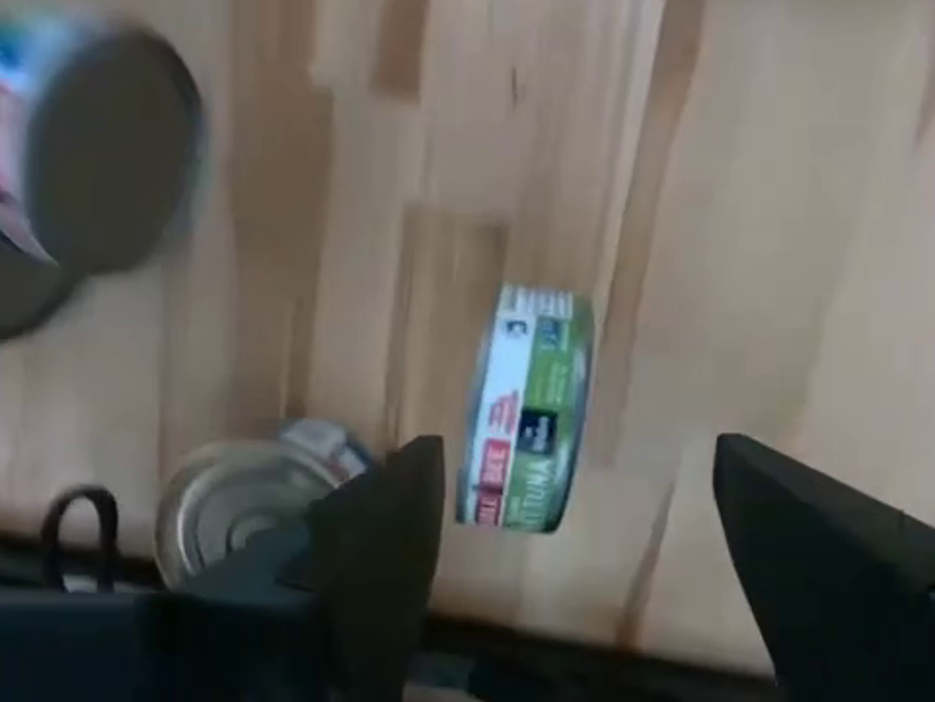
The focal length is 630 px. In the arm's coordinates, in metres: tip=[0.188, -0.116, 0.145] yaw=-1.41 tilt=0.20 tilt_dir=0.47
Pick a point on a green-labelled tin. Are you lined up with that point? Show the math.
Green-labelled tin: pixel (530, 414)
Where the gripper would land: (582, 386)
Gap right in the picture ≈ -0.013 m
Gap up in the picture ≈ -0.008 m
Picture right, in the arm's axes = (cos(yaw), sin(yaw)) = (cos(-1.41), sin(-1.41)) = (0.160, -0.987)
Picture up, in the arm's axes = (-sin(yaw), cos(yaw)) = (0.987, 0.160)
Move = gap right · picture right + gap up · picture up = -0.013 · (0.160, -0.987) + (-0.008) · (0.987, 0.160) = (-0.010, 0.012) m
New position = tip + move = (0.188, -0.116) + (-0.010, 0.012) = (0.178, -0.104) m
Distance to move = √((-0.010)² + 0.012²) = 0.016 m
Lined up (within 0.02 m)? 0.016 < 0.02, so yes
